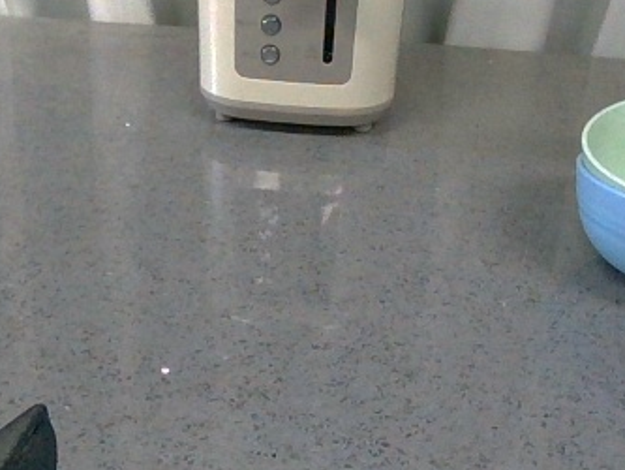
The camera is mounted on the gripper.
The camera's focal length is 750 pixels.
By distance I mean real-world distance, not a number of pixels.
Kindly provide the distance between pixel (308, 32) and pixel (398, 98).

15.4 centimetres.

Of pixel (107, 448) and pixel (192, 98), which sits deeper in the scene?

Pixel (192, 98).

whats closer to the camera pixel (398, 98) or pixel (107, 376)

Pixel (107, 376).

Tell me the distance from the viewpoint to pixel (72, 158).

52.5 centimetres.

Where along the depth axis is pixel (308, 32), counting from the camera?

52.8 centimetres.

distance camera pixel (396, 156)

55.0 centimetres.

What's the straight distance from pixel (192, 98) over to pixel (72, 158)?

14.3 centimetres.

